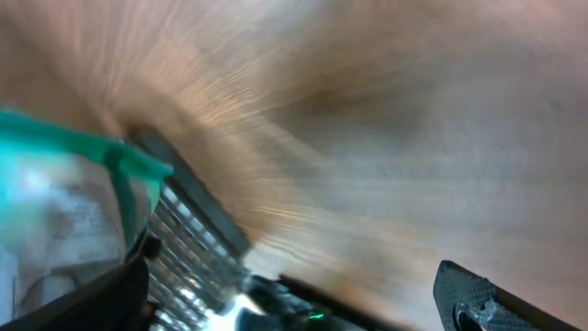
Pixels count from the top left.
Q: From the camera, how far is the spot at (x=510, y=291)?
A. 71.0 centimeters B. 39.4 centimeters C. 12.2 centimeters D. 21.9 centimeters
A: D. 21.9 centimeters
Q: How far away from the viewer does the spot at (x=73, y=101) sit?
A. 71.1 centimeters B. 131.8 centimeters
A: A. 71.1 centimeters
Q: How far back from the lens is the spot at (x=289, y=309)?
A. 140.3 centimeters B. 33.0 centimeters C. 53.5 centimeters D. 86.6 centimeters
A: C. 53.5 centimeters
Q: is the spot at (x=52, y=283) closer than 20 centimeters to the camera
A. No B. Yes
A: B. Yes
